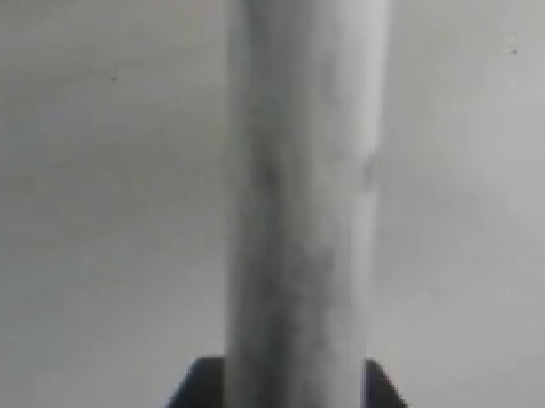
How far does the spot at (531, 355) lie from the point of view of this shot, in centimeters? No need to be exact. 32
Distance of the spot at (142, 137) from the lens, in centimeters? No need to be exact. 29
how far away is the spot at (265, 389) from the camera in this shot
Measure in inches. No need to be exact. 3
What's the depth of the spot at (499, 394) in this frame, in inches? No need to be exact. 12
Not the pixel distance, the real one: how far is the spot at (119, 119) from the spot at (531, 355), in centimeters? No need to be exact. 17
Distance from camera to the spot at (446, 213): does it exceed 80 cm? nope
